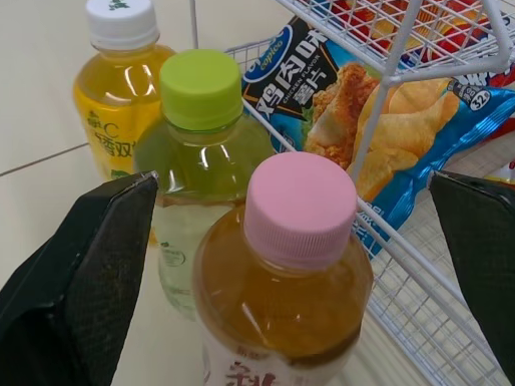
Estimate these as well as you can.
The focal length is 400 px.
How wide is the cap at (299, 205) from the gripper's point of view (m)?
Answer:
The cap at (299, 205): about 0.027 metres.
Where along the depth axis is the cap at (299, 205), counting from the camera (m)?
Answer:
Around 0.100 metres.
